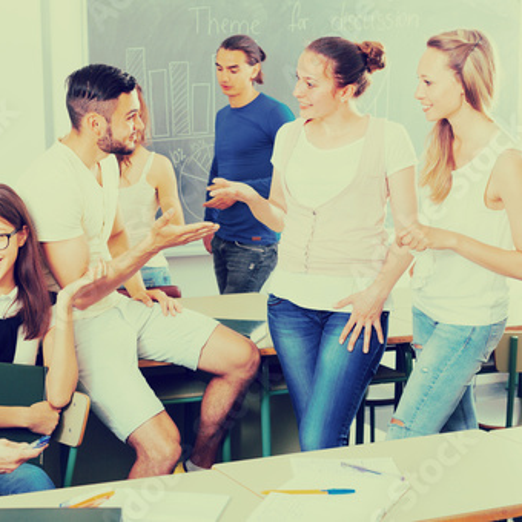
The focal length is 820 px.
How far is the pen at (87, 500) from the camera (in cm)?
155.7
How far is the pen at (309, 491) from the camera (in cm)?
158.5
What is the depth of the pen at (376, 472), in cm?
170.6
